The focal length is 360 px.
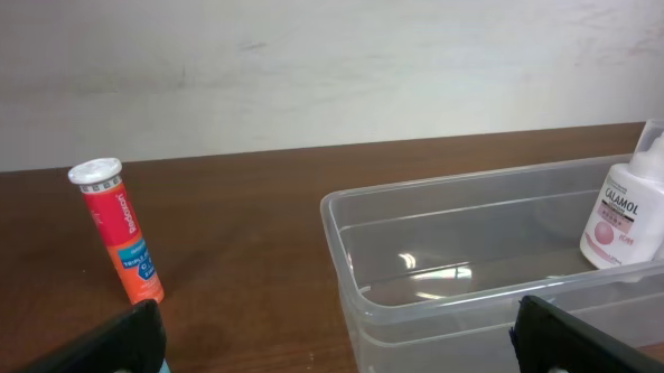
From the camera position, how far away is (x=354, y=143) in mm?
644

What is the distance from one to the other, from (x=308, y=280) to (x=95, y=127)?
46.7 cm

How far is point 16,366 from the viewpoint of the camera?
286 millimetres

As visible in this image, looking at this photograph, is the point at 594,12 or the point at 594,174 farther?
the point at 594,12

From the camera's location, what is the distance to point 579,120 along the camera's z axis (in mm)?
667

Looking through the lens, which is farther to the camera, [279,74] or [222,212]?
[279,74]

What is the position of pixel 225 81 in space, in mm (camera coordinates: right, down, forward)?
(-167, -165, 577)

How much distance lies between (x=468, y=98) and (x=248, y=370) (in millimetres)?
550

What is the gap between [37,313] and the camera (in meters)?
0.33

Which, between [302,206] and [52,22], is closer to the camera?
[302,206]

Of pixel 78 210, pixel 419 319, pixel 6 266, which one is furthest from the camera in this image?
pixel 78 210

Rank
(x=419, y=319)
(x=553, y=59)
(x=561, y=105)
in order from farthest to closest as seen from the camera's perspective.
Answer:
1. (x=561, y=105)
2. (x=553, y=59)
3. (x=419, y=319)

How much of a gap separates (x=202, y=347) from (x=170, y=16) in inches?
18.13

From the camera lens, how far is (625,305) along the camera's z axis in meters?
0.23

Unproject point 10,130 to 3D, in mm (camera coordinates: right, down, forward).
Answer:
(-503, -88, 581)

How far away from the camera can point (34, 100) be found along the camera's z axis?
22.18 inches

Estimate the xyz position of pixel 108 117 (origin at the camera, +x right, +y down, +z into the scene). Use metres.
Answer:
(-0.355, -0.110, 0.585)

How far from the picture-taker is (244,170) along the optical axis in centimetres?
57.2

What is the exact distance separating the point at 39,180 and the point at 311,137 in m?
0.43

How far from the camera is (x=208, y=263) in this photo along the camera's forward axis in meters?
0.38

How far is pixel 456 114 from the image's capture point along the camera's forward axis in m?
0.64

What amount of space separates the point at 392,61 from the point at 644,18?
0.44 meters

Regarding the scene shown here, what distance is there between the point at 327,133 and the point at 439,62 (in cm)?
22.0
